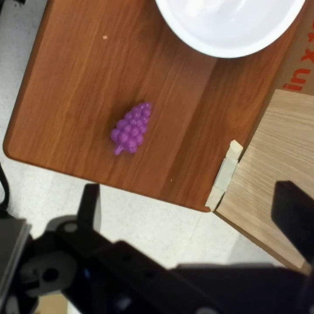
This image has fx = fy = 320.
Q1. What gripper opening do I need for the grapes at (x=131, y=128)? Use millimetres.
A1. 38 mm.

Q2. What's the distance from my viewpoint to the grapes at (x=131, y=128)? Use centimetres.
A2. 42.1 cm.

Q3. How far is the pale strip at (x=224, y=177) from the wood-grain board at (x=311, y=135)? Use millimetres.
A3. 139 mm.

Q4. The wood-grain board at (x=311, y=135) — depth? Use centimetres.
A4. 44.6 cm.

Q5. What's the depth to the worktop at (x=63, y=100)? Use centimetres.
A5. 41.9 cm.

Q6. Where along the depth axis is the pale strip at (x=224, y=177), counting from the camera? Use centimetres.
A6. 52.0 cm.

